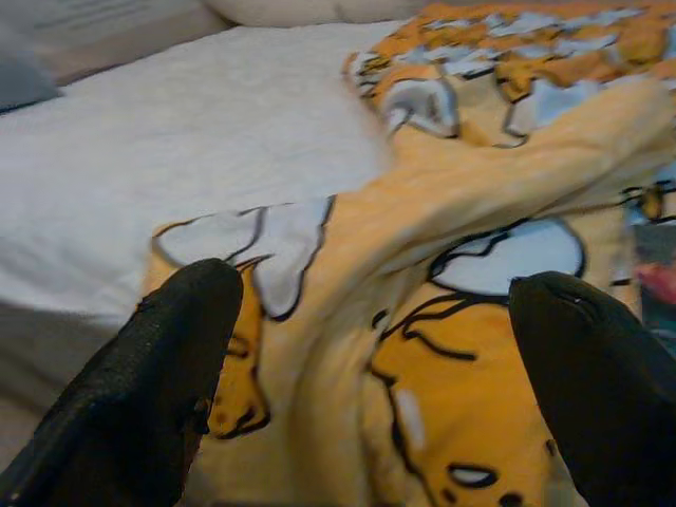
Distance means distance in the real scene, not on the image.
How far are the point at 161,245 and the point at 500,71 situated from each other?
0.402 metres

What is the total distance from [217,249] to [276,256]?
71mm

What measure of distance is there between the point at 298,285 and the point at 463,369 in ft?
0.401

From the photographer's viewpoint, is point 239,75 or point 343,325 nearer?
point 343,325

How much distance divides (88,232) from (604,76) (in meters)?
0.721

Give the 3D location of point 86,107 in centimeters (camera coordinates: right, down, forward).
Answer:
(-51.4, -29.8, 87.2)

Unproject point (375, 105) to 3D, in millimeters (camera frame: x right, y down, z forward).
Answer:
(48, -206, 596)

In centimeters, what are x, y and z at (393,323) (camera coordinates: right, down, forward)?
(3.7, 4.9, 30.8)

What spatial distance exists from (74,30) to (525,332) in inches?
51.47

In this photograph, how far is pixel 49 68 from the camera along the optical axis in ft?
3.348

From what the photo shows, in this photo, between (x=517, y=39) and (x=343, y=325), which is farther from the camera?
(x=517, y=39)

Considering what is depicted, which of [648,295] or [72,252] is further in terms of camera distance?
[72,252]

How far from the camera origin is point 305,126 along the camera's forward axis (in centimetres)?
64.1

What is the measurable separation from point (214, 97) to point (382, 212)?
0.612m

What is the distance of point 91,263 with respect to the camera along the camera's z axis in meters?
0.474

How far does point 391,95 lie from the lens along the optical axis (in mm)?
526

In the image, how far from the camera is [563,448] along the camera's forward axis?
0.081 metres

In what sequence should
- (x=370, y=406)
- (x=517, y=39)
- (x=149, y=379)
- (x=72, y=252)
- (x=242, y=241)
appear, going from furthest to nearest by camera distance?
(x=517, y=39) > (x=72, y=252) > (x=242, y=241) > (x=370, y=406) > (x=149, y=379)

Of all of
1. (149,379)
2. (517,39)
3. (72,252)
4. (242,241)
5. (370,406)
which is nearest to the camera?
(149,379)

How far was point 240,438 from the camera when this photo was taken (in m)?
0.321

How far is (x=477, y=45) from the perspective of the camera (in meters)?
0.836

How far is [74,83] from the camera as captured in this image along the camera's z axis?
40.57 inches

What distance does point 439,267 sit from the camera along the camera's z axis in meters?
0.314
